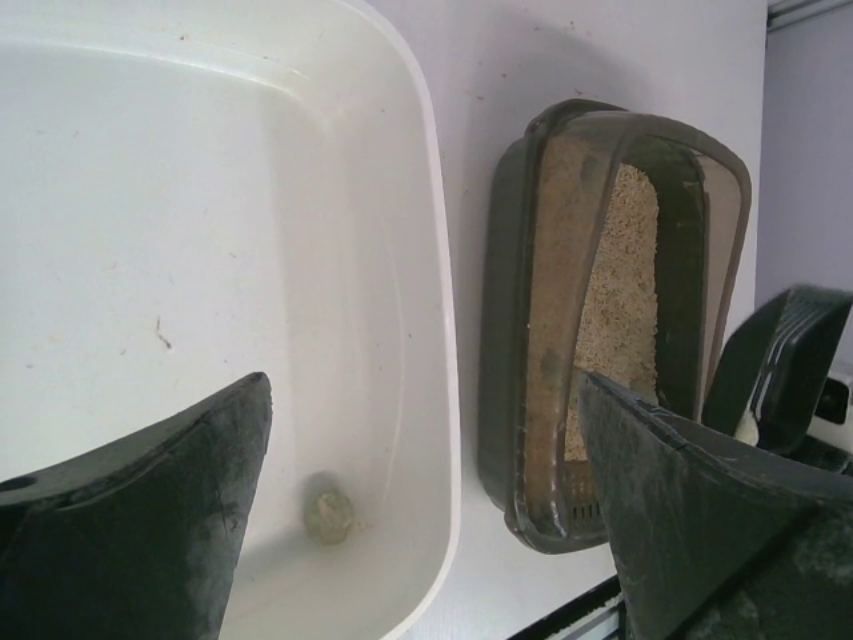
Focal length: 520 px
For someone facing the lens head-on, which arm, left or right, would have to reach across their body to touch the white plastic tray near (223, 207)? Answer: Left.
Nudging the white plastic tray near (223, 207) so it sits nearer the image's vertical centre line means moving it which way, right or left? Answer: Right.
